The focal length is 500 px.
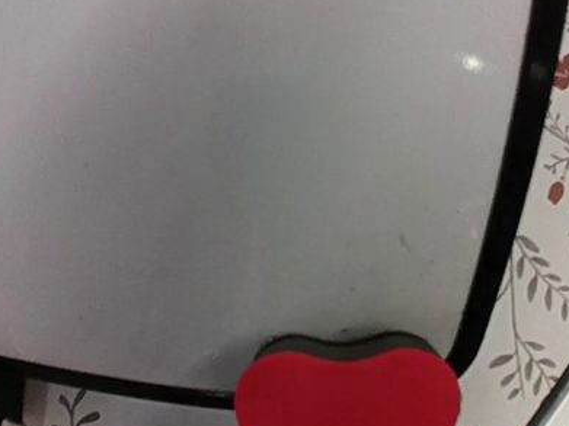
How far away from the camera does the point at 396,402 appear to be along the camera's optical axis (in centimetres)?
7.6

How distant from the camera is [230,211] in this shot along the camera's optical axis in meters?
0.085

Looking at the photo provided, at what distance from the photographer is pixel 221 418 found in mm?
137

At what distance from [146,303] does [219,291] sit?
0.017 meters

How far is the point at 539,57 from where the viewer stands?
6.4 cm

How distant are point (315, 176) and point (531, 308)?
0.100 m

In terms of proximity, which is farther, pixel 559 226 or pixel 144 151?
pixel 559 226

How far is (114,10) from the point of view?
68mm

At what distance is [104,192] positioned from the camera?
0.281 feet

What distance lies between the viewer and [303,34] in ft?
0.222

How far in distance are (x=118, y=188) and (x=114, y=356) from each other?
1.80 inches

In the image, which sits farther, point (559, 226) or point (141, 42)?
point (559, 226)

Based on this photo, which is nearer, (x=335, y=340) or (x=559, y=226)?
(x=335, y=340)

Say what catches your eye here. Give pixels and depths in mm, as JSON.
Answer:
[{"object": "red eraser", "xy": [349, 425], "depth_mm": 77}, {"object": "whiteboard", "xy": [207, 85], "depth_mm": 73}]

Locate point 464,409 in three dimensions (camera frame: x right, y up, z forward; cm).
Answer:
(5.3, -5.9, 13.3)

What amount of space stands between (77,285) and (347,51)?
0.235 feet

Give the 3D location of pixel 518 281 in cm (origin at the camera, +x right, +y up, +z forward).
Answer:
(7.2, -2.2, 14.1)

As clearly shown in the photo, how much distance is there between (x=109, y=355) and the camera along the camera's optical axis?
10.8cm
